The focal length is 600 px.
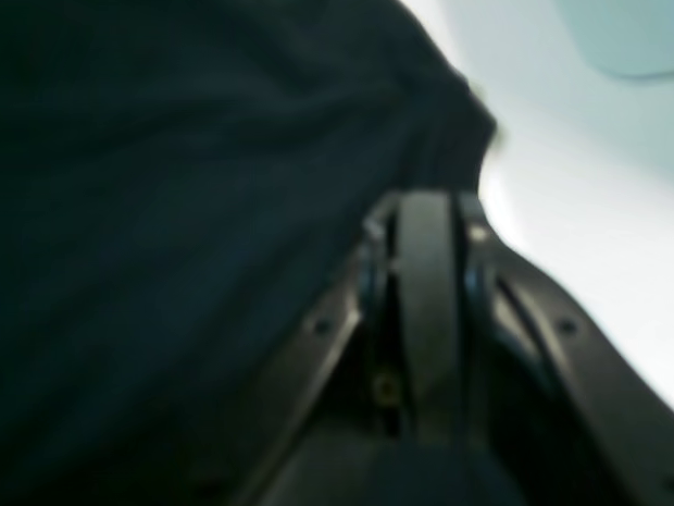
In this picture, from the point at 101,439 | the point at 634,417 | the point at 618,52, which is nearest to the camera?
the point at 634,417

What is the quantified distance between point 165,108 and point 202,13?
2.41 inches

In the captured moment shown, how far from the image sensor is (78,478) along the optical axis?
220 millimetres

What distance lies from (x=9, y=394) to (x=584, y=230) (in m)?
0.236

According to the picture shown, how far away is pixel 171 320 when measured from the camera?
24.6 centimetres

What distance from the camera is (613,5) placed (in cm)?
32.1

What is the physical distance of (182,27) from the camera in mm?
317

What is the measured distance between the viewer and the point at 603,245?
25.3 cm

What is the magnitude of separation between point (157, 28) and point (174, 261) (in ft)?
0.423

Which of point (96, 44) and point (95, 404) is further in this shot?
point (96, 44)

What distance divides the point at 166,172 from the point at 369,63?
0.110m

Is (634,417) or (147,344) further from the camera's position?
(147,344)

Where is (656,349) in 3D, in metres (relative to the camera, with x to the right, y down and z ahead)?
(0.134, 0.041, 0.230)

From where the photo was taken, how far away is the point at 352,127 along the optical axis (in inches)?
11.23

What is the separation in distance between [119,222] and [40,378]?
0.221 ft

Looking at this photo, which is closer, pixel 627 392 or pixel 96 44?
pixel 627 392

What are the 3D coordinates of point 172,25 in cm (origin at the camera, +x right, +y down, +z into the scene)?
(-7.8, -11.1, 31.7)

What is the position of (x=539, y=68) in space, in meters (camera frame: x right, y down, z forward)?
(0.106, -0.097, 0.302)

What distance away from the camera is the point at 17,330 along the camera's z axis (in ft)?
0.810

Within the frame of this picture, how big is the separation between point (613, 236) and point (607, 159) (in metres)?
0.043

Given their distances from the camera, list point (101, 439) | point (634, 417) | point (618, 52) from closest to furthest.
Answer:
point (634, 417), point (101, 439), point (618, 52)

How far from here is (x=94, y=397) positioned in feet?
0.765

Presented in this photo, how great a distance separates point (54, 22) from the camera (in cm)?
32.0
